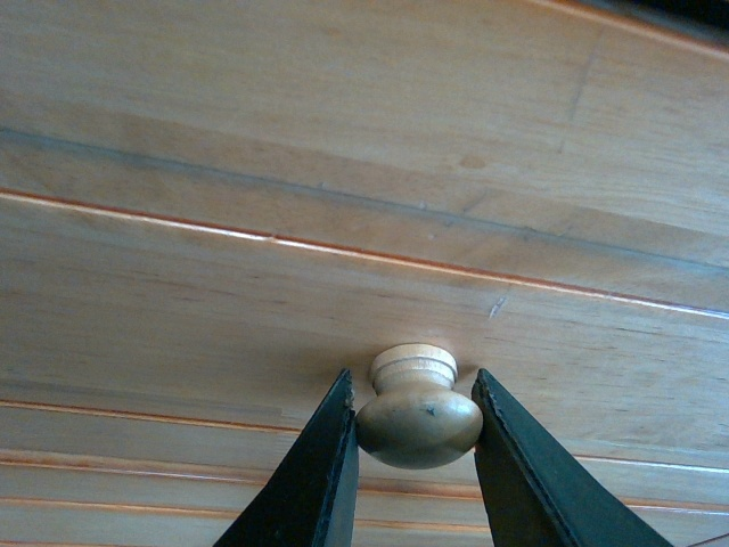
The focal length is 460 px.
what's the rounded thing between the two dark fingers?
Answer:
it's a knob on the front of a drawer.
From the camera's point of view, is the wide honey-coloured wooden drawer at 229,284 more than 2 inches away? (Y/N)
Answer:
Y.
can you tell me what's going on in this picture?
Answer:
a gripper with two dark fingers is closed around or reaching for a round knob on a light wooden drawer front.
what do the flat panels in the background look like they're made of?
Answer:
light-coloured wood
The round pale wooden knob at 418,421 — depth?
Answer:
The round pale wooden knob at 418,421 sits about 3.2 inches away.
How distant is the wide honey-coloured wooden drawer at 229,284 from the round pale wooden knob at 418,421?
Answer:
Around 1.6 inches, point to point.
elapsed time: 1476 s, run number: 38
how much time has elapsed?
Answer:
the elapsed time is 1476 s.
